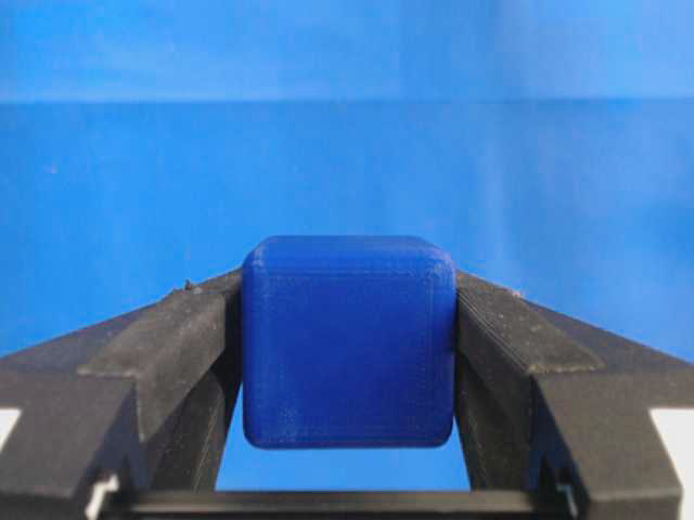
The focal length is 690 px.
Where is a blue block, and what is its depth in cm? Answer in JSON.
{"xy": [350, 314], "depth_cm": 13.4}
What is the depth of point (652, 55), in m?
0.40
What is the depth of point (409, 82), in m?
0.39
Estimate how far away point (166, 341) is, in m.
0.11
